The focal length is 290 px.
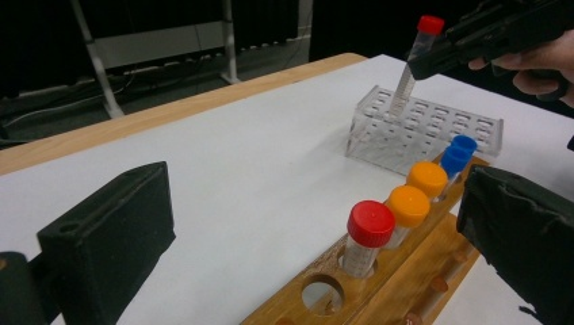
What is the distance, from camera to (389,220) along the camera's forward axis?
5.34 inches

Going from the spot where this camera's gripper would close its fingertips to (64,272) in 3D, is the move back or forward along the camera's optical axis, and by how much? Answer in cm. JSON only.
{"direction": "back", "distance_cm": 5.7}

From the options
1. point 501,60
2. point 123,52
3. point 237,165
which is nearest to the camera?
point 501,60

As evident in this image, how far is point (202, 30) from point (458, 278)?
1.83m

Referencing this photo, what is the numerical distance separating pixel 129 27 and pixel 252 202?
191.0 cm

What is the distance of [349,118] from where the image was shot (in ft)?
1.54

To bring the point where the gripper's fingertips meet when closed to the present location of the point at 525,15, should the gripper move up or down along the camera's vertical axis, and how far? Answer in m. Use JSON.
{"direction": "up", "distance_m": 0.123}

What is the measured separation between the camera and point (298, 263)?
26.3cm

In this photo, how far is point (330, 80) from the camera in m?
0.59

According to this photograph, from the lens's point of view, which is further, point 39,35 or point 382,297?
point 39,35

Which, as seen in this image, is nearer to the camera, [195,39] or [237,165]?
[237,165]

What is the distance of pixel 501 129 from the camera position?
0.32 metres

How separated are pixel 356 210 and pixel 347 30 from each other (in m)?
1.44

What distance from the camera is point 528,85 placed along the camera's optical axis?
0.951ft

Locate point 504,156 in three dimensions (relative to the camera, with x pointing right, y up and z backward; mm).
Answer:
(300, 9, -403)

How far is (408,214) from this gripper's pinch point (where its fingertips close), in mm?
66

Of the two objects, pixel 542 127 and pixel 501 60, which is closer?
pixel 501 60

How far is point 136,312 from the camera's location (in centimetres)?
22.5

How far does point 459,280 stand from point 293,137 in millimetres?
261

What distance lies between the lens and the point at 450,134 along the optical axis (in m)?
0.32

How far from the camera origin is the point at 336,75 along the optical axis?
0.61 metres

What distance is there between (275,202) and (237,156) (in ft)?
0.31

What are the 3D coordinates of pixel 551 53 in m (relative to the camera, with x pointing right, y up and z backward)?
(0.226, 0.094, -0.249)

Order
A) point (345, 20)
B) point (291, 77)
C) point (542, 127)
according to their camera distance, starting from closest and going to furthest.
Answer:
point (542, 127), point (291, 77), point (345, 20)

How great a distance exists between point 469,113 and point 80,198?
45.2 cm

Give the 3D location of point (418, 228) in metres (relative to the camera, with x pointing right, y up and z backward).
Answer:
(0.086, -0.042, -0.191)

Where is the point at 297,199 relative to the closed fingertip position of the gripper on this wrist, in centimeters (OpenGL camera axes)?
(0.2, -3.3, -21.2)
